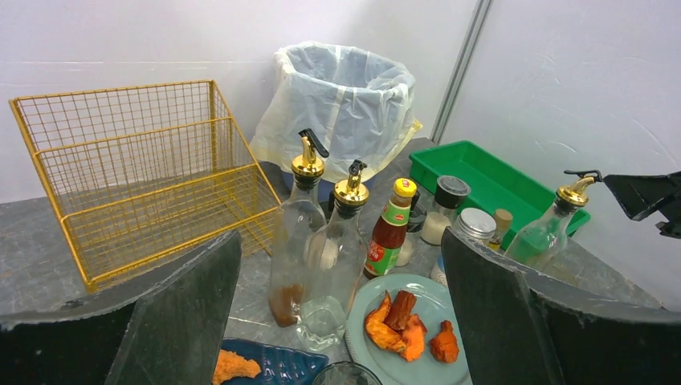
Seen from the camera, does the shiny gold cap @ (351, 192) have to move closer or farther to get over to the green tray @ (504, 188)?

Farther.

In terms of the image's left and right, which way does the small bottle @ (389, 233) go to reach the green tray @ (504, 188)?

Right.

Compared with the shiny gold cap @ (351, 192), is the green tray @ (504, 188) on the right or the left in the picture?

Right.

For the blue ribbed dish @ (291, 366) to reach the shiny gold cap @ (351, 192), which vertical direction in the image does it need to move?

Up.

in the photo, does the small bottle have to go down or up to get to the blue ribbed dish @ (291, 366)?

Down.

